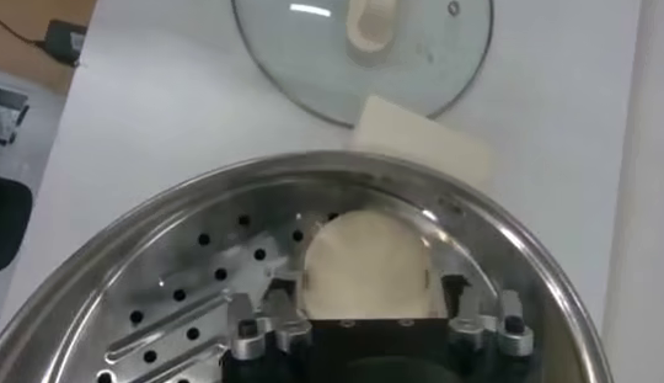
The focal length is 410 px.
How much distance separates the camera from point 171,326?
0.232m

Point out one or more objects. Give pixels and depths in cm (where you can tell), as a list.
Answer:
- perforated tray (160, 310): 23.1 cm
- baozi (362, 271)

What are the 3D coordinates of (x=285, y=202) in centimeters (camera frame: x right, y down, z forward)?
(-2.7, 0.7, 24.4)

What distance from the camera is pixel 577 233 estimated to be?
44.3 centimetres

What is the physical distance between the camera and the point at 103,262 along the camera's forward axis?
21.6cm

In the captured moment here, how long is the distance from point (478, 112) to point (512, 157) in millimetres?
61

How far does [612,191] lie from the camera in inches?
17.94

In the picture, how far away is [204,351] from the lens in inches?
9.19

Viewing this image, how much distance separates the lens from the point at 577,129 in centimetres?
45.4

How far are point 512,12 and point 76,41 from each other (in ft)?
3.611

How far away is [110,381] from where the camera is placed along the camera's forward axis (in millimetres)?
224

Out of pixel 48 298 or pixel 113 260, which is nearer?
pixel 48 298

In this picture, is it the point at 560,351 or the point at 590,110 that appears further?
the point at 590,110

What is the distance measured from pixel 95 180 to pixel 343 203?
246mm

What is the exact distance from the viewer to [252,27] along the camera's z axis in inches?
15.76

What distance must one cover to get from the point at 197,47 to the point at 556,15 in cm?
40.6

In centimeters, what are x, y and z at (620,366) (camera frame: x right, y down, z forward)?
(31.7, 19.2, 42.9)

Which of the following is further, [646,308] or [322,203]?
[646,308]
